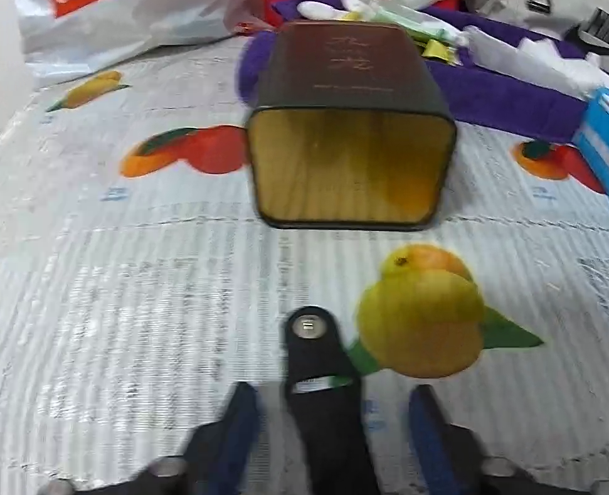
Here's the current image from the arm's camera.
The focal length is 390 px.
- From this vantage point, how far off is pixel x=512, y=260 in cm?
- 16.1 centimeters.
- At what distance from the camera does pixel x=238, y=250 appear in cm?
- 16.7 centimeters.
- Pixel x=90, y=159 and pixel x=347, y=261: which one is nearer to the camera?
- Pixel x=347, y=261.
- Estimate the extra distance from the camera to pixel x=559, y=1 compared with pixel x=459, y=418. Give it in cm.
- 19.6 centimeters.
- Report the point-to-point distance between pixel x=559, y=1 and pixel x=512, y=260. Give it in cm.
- 39.0 centimeters.
